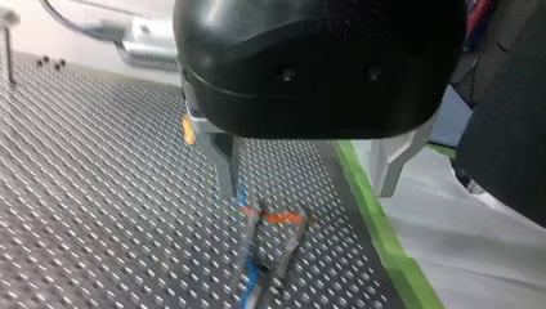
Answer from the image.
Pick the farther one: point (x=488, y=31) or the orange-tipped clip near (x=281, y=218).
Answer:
Point (x=488, y=31).
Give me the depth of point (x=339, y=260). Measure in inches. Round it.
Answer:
18 inches.
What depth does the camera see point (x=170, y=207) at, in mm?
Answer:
457 millimeters.
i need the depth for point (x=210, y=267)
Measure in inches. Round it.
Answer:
15 inches.
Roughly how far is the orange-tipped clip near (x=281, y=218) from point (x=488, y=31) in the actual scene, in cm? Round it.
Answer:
101 centimeters.
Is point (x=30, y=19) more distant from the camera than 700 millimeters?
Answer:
Yes.
